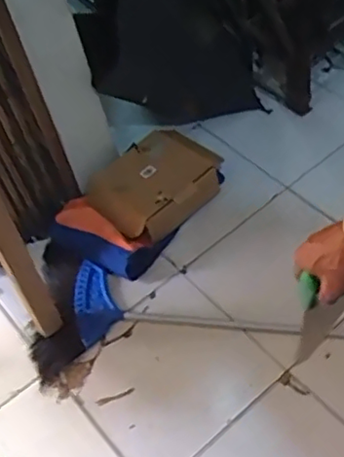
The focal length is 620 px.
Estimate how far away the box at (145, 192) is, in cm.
169.7
